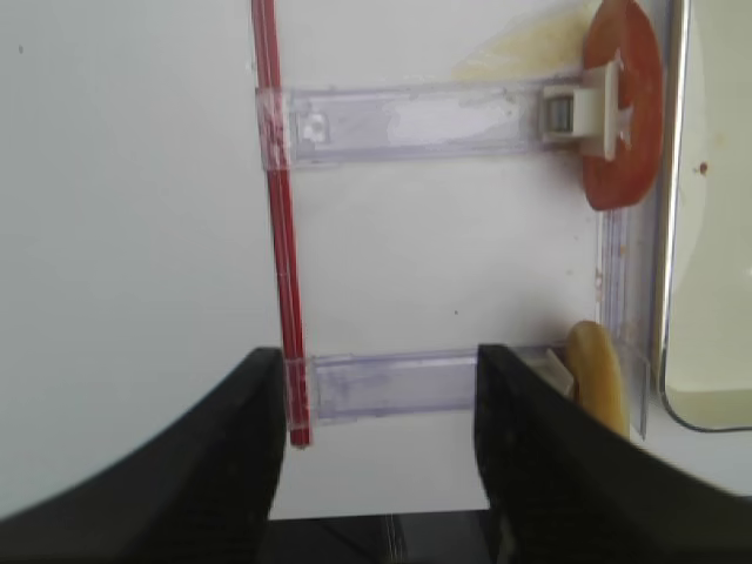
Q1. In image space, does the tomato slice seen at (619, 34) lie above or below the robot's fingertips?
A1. In the image, the tomato slice seen at (619, 34) is above the robot's fingertips.

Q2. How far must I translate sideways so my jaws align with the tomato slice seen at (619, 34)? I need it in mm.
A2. Roughly 95 mm to the right.

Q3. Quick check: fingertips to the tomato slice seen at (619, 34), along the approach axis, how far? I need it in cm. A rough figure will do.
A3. 14 cm more.

